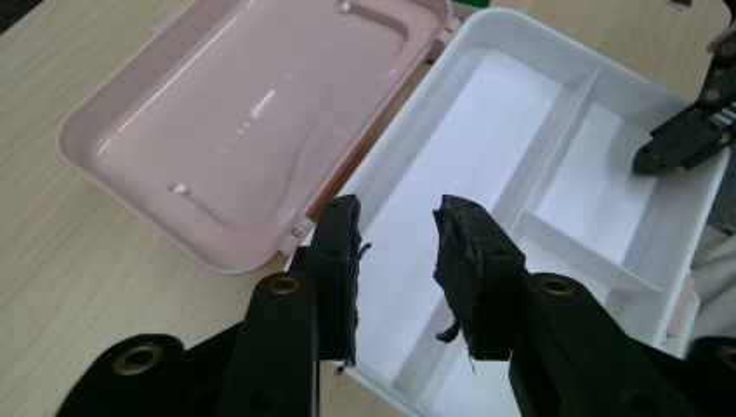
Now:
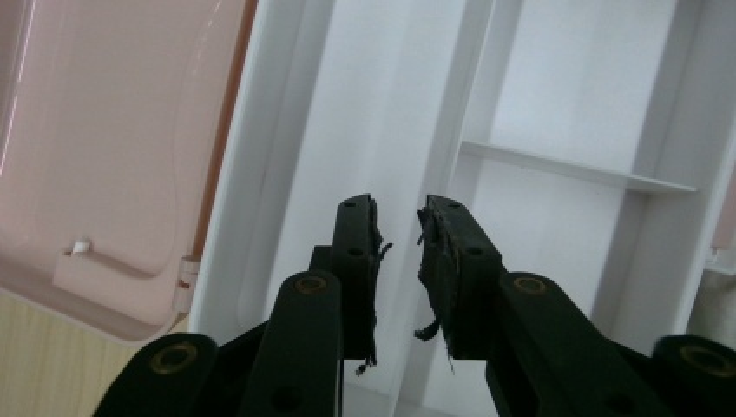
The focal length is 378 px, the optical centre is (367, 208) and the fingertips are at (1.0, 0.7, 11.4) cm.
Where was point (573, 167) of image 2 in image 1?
[584, 252]
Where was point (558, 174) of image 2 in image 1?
[570, 263]
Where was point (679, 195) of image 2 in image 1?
[647, 295]
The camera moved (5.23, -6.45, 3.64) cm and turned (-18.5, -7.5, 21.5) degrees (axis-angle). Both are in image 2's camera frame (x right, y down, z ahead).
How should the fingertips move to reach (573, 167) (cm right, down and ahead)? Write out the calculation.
Match in image 1: (584, 252)
Lens distortion: small
Without the rotation = (584, 252) rotated by (18.5, 7.5, -21.5) degrees = (646, 23)
Disparity in y = 23 − 167 = -144 px
Pixels from centre = 23 − 208 = -185 px
Depth = (focal length × move down − pixels from centre × move ahead) ÷ disparity = (378 × (-6.45) − (-185) × 3.64) ÷ (-144) = (-2438.1 − (-673.4)) ÷ (-144) = -1764.7 ÷ (-144) = 12.3 cm
Right of the camera = (x − centre x) × depth ÷ focal length = (573 − 367) × 12.3 ÷ 378 = 6.7 cm
Down from the camera = (y − centre y) × depth ÷ focal length = (167 − 208) × 12.3 ÷ 378 = -1.3 cm
Offset = (right, down, depth) − fingertips = (6.7, -1.3, 12.3) − (1.0, 0.7, 11.4) = (5.7, -2.0, 0.9) cm
Between the fingers? no
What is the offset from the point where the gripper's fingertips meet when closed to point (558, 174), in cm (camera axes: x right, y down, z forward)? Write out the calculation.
Match in image 1: (570, 263)
Lens distortion: small
Without the rotation = (570, 263) rotated by (18.5, 7.5, -21.5) degrees = (631, 42)
Disparity in y = 42 − 174 = -132 px
Pixels from centre = 42 − 208 = -166 px
Depth = (focal length × move down − pixels from centre × move ahead) ÷ disparity = (378 × (-6.45) − (-166) × 3.64) ÷ (-132) = (-2438.1 − (-604.24)) ÷ (-132) = -1833.86 ÷ (-132) = 13.9 cm
Right of the camera = (x − centre x) × depth ÷ focal length = (558 − 367) × 13.9 ÷ 378 = 7.0 cm
Down from the camera = (y − centre y) × depth ÷ focal length = (174 − 208) × 13.9 ÷ 378 = -1.3 cm
Offset = (right, down, depth) − fingertips = (7.0, -1.3, 13.9) − (1.0, 0.7, 11.4) = (6.0, -2.0, 2.5) cm
Between the fingers? no
